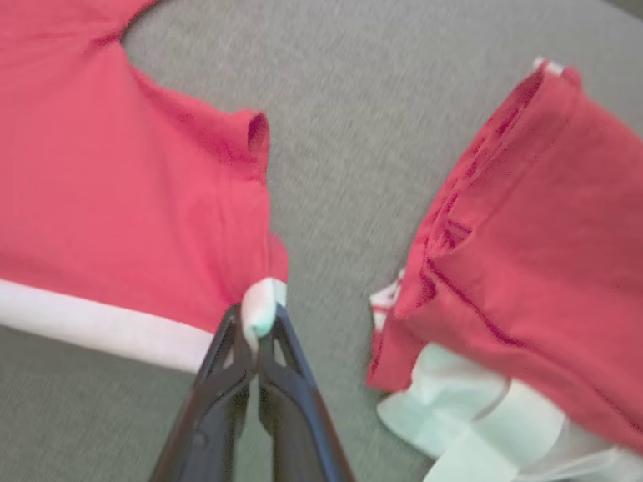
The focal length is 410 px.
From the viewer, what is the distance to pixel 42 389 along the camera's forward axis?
159 mm

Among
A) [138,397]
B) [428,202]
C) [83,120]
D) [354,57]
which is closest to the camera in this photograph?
[138,397]

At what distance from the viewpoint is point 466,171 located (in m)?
0.213

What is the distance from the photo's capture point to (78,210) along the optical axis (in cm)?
17.6

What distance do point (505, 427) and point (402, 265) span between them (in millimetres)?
82

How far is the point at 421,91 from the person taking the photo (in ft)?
0.836

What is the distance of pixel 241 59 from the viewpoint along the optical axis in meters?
0.234

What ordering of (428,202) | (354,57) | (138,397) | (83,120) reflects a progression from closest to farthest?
(138,397)
(83,120)
(428,202)
(354,57)

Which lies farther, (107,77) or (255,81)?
(255,81)

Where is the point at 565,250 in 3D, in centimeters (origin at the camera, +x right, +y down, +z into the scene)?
(10.4, 0.5, 19.6)

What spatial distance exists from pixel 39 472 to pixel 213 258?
0.121 meters

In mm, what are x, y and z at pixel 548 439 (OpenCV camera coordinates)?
(92, 81, 176)

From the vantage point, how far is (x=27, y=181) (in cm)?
17.6

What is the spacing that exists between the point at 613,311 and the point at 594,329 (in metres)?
0.012

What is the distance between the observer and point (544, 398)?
0.181m

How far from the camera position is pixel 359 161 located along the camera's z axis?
226 mm

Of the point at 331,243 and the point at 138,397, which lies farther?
the point at 331,243

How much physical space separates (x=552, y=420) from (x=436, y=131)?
0.153 m

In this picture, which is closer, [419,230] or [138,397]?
[138,397]

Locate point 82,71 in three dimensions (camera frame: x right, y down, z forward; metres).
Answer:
(-0.121, -0.088, 0.200)

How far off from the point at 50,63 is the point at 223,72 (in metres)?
0.090

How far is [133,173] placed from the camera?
186mm

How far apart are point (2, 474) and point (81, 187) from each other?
0.440 feet
